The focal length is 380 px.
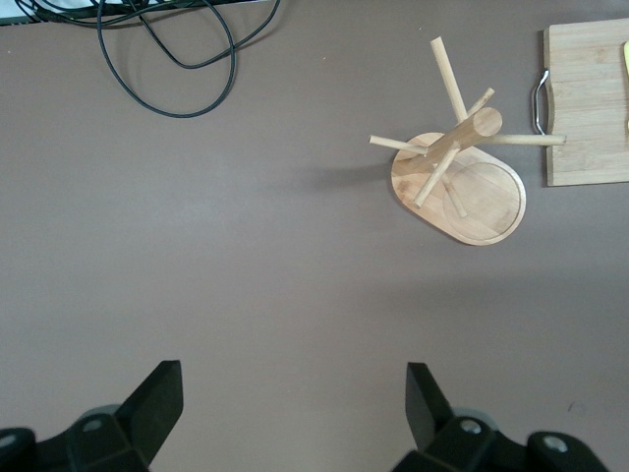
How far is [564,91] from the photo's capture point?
0.569 metres

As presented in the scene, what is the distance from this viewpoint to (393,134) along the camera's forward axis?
0.601 m

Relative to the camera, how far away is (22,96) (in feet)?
2.042

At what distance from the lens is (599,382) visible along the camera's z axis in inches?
24.04

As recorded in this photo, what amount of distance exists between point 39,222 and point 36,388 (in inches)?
11.28

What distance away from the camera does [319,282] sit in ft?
2.036

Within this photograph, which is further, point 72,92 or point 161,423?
point 72,92

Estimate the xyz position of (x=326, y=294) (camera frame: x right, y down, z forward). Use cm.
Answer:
(1.5, 8.8, 62.1)

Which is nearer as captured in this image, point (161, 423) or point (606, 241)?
point (161, 423)

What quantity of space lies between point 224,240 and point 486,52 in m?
0.507

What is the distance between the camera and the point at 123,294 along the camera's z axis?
0.635 metres

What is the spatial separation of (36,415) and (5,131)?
19.10 inches

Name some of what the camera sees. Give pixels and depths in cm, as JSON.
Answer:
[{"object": "wooden rack", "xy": [462, 182], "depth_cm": 59.1}, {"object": "wooden cutting board", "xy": [590, 107], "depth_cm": 56.9}]

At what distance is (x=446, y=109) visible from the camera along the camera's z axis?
59.5 cm

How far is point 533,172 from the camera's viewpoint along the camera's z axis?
595mm

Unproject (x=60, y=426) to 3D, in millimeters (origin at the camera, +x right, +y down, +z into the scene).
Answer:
(-445, 322, 653)

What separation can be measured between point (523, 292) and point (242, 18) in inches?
24.65
